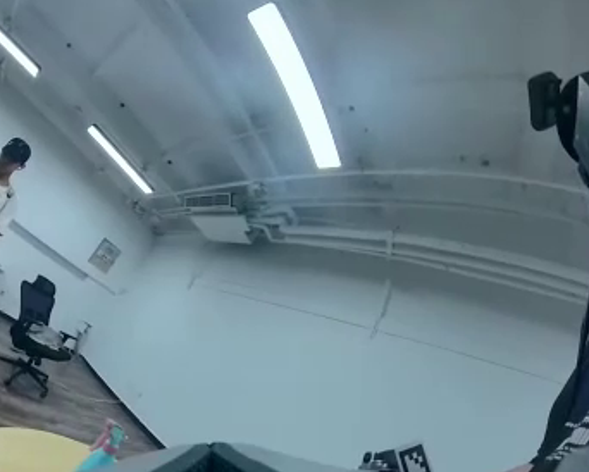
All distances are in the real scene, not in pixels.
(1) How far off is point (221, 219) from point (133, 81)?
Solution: About 2.37 m
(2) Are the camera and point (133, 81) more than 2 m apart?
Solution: Yep
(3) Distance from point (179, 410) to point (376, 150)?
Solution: About 4.02 m
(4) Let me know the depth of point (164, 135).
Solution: About 3.79 m
